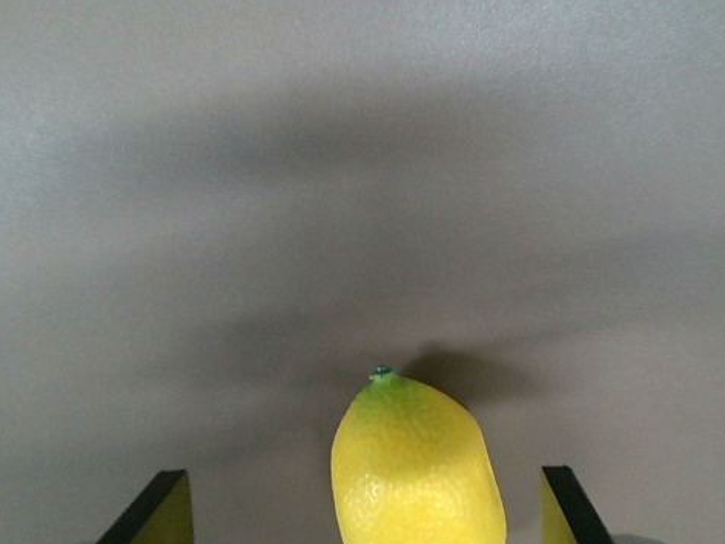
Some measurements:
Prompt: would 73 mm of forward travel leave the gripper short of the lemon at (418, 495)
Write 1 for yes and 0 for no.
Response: 0

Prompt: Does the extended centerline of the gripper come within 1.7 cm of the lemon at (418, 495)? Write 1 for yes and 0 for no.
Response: 0

